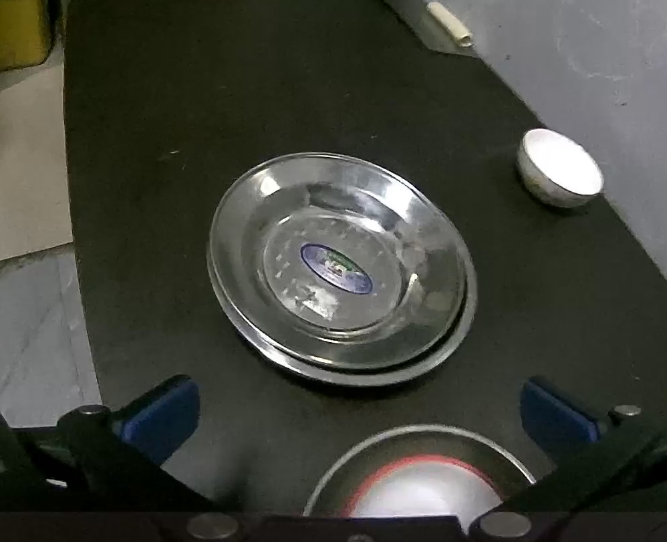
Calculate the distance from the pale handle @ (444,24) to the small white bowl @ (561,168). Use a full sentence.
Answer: Measured point to point, the pale handle @ (444,24) and the small white bowl @ (561,168) are 29.3 centimeters apart.
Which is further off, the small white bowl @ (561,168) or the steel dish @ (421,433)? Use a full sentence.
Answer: Of the small white bowl @ (561,168) and the steel dish @ (421,433), the more distant from the viewpoint is the small white bowl.
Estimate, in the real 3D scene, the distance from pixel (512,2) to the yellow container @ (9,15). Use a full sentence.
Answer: Taking depth into account, pixel (512,2) and the yellow container @ (9,15) are 155.5 centimeters apart.
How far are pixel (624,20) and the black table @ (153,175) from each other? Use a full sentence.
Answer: A straight line from pixel (624,20) to the black table @ (153,175) would be 45.3 centimeters long.
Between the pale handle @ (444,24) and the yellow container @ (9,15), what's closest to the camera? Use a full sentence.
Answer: From the camera's viewpoint, the closer of the pale handle @ (444,24) and the yellow container @ (9,15) is the pale handle.
